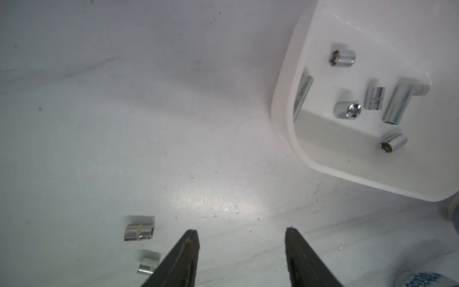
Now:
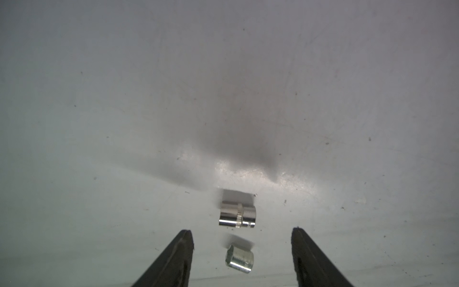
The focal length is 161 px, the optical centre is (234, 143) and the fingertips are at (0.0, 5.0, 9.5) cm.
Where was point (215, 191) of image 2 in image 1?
[125, 218]
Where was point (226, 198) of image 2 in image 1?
[133, 222]
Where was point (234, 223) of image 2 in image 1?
[135, 238]
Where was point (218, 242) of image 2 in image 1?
[133, 258]
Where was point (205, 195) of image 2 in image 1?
[117, 222]
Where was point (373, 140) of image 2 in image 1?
[218, 172]
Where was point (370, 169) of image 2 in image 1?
[223, 189]
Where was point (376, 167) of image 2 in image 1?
[226, 188]
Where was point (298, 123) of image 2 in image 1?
[170, 168]
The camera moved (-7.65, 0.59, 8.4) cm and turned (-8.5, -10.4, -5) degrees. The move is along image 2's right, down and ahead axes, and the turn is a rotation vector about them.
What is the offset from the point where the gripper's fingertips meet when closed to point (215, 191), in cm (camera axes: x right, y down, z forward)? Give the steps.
In image 1: (125, 218)
Lens distortion: small
Without the rotation = (125, 218) rotated by (8.5, 10.4, 5) degrees = (163, 178)
Disparity in x = 163 - 215 = -52 px
Pixels from centre = 163 - 234 = -71 px
Depth = (focal length * move right - pixels from centre * move ahead) / disparity = (161 * (-7.65) - (-71) * 8.4) / (-52) = (-1231.65 - (-596.4)) / (-52) = -635.25 / (-52) = 12.2 cm
Right of the camera = (x - centre x) * depth / focal length = (215 - 234) * 12.2 / 161 = -1.4 cm
Down from the camera = (y - centre y) * depth / focal length = (191 - 143) * 12.2 / 161 = 3.6 cm
From the fingertips = (right, down, depth) - fingertips = (-1.4, 3.6, 12.2) - (0.0, 5.0, 9.5) = (-1.4, -1.4, 2.7) cm
Between the fingers? no
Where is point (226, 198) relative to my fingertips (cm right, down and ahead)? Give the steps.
In image 1: (133, 222)
Lens distortion: small
Without the rotation = (133, 222) rotated by (8.5, 10.4, 5) degrees = (169, 182)
Disparity in x = 169 - 226 = -57 px
Pixels from centre = 169 - 234 = -65 px
Depth = (focal length * move right - pixels from centre * move ahead) / disparity = (161 * (-7.65) - (-65) * 8.4) / (-57) = (-1231.65 - (-546)) / (-57) = -685.65 / (-57) = 12.0 cm
Right of the camera ≈ -0.6 cm
Down from the camera ≈ 3.9 cm
From the fingertips = (right, down, depth) - fingertips = (-0.6, 3.9, 12.0) - (0.0, 5.0, 9.5) = (-0.6, -1.1, 2.5) cm
Between the fingers? no
